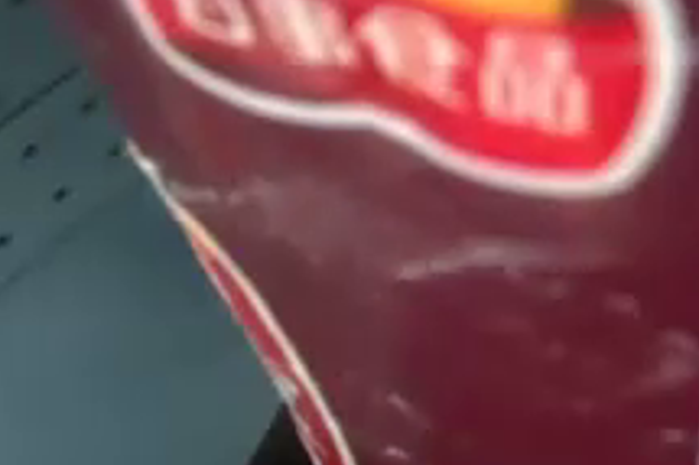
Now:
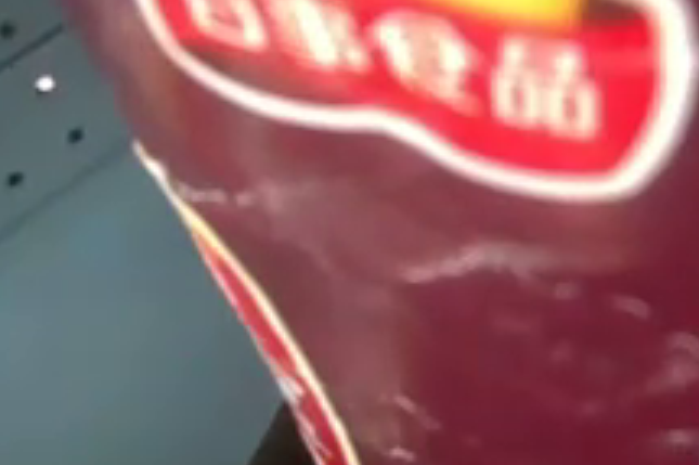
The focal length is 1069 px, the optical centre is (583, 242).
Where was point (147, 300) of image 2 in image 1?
[134, 361]
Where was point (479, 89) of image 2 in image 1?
moved
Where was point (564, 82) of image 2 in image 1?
moved
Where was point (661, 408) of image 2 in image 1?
on the gripper
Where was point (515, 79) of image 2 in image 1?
moved
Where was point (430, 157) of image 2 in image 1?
moved
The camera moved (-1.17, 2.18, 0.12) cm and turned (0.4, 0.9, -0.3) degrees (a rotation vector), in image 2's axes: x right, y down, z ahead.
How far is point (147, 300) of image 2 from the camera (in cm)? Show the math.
In image 1: (134, 361)
Lens distortion: small
Corrected for the turn = (134, 361) rotated by (-0.4, -0.9, 0.3) degrees = (113, 367)
Shift in y = 367 - 300 = 67 px
Pixels from centre = 367 - 242 = 125 px
Depth = (focal length · move down - pixels from centre · move ahead) / shift = (1069 · 2.18 - 125 · 0.12) / 67 = (2330.42 - 15) / 67 = 2315.42 / 67 = 34.6 cm
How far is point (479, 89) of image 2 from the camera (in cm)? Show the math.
In image 1: it moved, so can't triangulate
Depth by eye ≈ 3.6 cm
